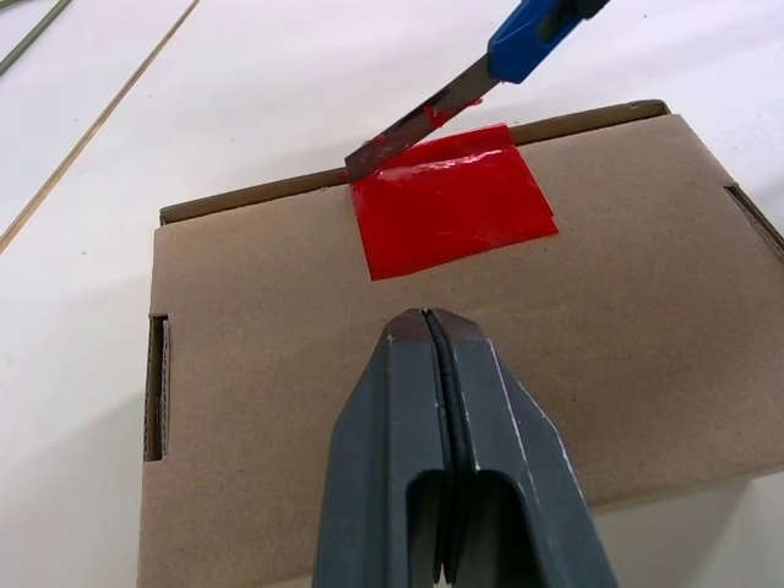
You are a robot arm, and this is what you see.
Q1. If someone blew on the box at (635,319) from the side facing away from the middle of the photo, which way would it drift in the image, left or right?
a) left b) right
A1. a) left

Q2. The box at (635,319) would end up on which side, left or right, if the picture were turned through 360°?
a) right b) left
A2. a) right

